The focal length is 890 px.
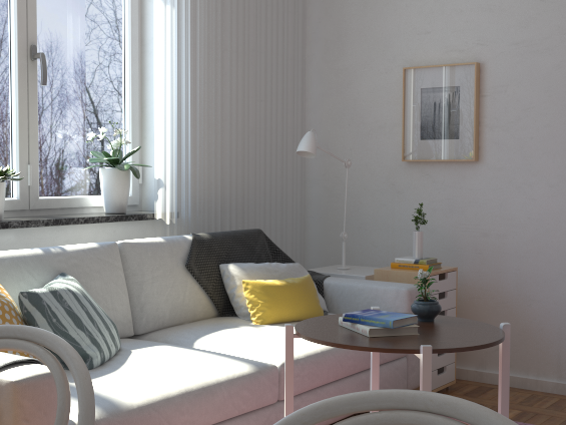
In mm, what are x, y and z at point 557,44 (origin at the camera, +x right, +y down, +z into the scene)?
(1386, -849, 4587)

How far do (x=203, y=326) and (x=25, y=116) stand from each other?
1242mm

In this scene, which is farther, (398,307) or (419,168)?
(419,168)

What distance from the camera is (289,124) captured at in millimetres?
5198

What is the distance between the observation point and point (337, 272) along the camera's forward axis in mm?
4793

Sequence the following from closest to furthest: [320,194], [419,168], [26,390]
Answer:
[26,390], [419,168], [320,194]

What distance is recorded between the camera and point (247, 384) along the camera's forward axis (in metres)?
3.13

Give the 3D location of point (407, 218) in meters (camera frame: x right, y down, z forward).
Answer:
(0.70, 0.03, 5.10)

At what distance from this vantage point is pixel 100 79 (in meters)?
4.39

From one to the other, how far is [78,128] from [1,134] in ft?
1.52

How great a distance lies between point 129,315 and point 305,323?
1172mm

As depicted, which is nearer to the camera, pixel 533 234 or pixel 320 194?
pixel 533 234

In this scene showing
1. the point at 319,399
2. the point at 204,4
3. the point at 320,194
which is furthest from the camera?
the point at 320,194

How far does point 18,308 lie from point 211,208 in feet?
5.56

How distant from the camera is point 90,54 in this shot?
4.33 m

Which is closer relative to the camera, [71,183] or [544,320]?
[71,183]

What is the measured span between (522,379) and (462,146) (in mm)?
1271

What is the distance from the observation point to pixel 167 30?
4.29 meters

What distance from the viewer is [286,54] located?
5123mm

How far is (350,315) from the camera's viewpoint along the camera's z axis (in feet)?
8.59

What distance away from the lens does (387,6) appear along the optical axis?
5.12m

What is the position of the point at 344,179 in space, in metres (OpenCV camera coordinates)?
(0.36, -0.19, 5.32)

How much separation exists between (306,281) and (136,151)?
45.9 inches
